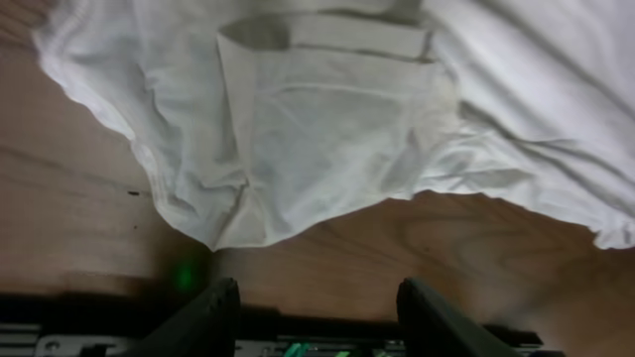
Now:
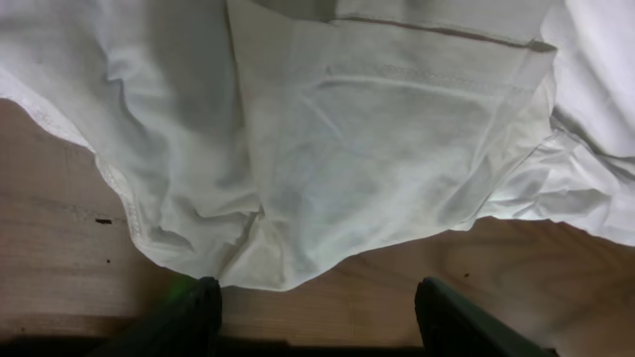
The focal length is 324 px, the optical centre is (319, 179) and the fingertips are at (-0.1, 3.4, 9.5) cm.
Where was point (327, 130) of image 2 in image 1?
[289, 121]
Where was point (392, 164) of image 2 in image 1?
[339, 145]
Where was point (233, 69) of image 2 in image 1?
[223, 83]
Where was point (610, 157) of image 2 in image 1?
[523, 141]
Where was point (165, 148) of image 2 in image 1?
[179, 134]
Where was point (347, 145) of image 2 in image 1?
[305, 131]
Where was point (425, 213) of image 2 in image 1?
[369, 184]
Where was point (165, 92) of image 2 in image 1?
[181, 96]
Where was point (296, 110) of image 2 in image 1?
[265, 107]
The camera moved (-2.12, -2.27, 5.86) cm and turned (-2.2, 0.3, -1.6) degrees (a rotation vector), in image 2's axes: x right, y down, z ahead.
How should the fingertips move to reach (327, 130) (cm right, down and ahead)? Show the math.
Match in image 1: (289, 121)
Lens distortion: small
Corrected for the turn = (289, 121) rotated by (2.2, -0.3, 1.6) degrees = (289, 107)
Parallax in x = 289 - 327 = -38 px
Pixels from centre = 289 - 319 = -30 px
Depth = (focal length · move right - pixels from centre · move ahead) / parallax = (324 · (-2.12) - (-30) · 5.86) / (-38) = (-686.88 - (-175.8)) / (-38) = -511.08 / (-38) = 13.4 cm
Right of the camera = (x - centre x) · depth / focal length = (327 - 319) · 13.4 / 324 = 0.3 cm
Down from the camera = (y - centre y) · depth / focal length = (130 - 179) · 13.4 / 324 = -2.0 cm
Offset = (right, down, depth) - fingertips = (0.3, -2.0, 13.4) - (-0.1, 3.4, 9.5) = (0.4, -5.4, 3.9) cm
Between the fingers? no
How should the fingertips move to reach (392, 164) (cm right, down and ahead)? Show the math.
Match in image 1: (339, 145)
Lens distortion: small
Corrected for the turn = (339, 145) rotated by (2.2, -0.3, 1.6) degrees = (339, 133)
Parallax in x = 339 - 392 = -53 px
Pixels from centre = 339 - 319 = 20 px
Depth = (focal length · move right - pixels from centre · move ahead) / parallax = (324 · (-2.12) - 20 · 5.86) / (-53) = (-686.88 - 117.2) / (-53) = -804.08 / (-53) = 15.2 cm
Right of the camera = (x - centre x) · depth / focal length = (392 - 319) · 15.2 / 324 = 3.4 cm
Down from the camera = (y - centre y) · depth / focal length = (164 - 179) · 15.2 / 324 = -0.7 cm
Offset = (right, down, depth) - fingertips = (3.4, -0.7, 15.2) - (-0.1, 3.4, 9.5) = (3.5, -4.1, 5.7) cm
Between the fingers? no
